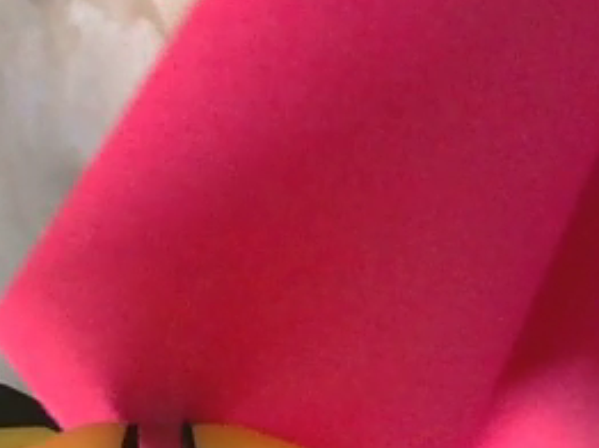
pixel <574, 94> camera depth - 0.086 m
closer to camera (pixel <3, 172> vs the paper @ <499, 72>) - the paper @ <499, 72>
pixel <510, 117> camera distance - 0.087 m
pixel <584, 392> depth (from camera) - 0.100 m
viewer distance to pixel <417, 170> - 0.088 m
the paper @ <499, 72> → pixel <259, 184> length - 0.025 m
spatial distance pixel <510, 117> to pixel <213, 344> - 0.037 m
